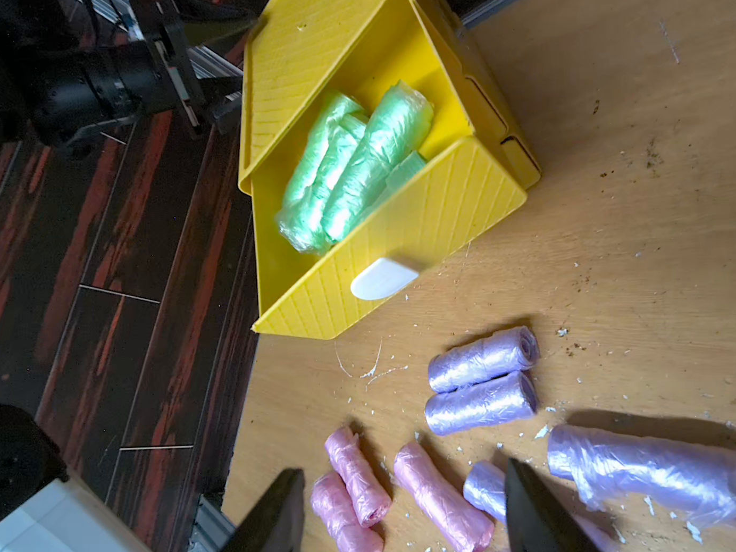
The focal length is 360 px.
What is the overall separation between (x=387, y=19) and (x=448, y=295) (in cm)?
25.2

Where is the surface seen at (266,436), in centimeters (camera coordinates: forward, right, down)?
(58.7, -16.2, 24.2)

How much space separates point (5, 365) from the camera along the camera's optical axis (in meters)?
0.534

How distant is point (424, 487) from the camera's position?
0.320 metres

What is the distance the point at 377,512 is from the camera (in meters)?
0.372

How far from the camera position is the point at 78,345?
0.583m

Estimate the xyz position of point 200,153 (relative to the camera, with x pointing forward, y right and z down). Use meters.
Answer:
(0.692, -0.308, -0.212)

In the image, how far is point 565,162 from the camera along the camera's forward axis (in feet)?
1.100

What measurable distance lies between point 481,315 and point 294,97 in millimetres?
252

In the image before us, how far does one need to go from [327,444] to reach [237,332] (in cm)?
38.4

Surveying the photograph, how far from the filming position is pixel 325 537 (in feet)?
1.431

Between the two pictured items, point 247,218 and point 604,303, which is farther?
point 247,218

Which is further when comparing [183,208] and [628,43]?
[183,208]

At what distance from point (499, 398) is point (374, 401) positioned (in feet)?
0.605

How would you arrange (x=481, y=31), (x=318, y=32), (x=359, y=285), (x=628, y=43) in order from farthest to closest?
(x=481, y=31)
(x=628, y=43)
(x=318, y=32)
(x=359, y=285)

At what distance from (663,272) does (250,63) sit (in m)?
0.416

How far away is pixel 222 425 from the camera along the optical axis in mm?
714

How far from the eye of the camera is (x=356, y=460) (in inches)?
15.62

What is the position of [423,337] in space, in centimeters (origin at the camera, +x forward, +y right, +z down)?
(40.6, 6.6, 6.6)

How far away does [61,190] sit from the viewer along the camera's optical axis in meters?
0.571

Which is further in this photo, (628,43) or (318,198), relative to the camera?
(628,43)

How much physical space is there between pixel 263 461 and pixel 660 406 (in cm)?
53.3

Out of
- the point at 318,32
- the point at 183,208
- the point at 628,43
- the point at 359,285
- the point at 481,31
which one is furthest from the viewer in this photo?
the point at 183,208
